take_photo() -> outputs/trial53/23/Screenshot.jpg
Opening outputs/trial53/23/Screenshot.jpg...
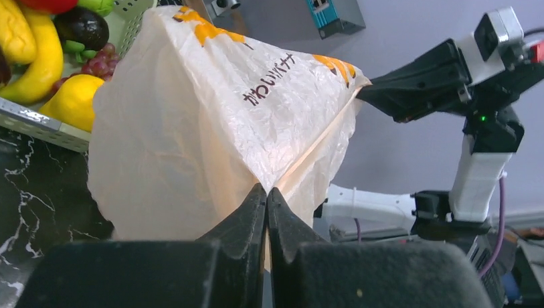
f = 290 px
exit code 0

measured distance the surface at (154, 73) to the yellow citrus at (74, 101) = 21.0 centimeters
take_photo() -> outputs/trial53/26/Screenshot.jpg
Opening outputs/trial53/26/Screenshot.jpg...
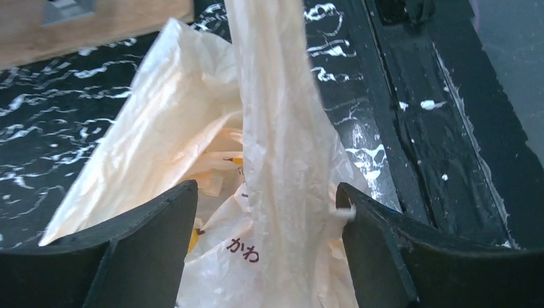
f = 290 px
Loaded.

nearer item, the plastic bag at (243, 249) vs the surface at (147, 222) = the surface at (147, 222)
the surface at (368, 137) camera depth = 34.6 centimeters
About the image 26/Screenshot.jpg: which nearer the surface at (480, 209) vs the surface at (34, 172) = the surface at (480, 209)
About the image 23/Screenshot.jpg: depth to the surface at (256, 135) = 15.4 centimeters
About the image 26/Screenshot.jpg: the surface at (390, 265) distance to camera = 8.3 centimeters
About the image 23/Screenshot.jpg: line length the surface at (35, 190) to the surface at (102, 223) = 9.0 centimeters
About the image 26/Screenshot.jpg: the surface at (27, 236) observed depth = 36.7 centimeters
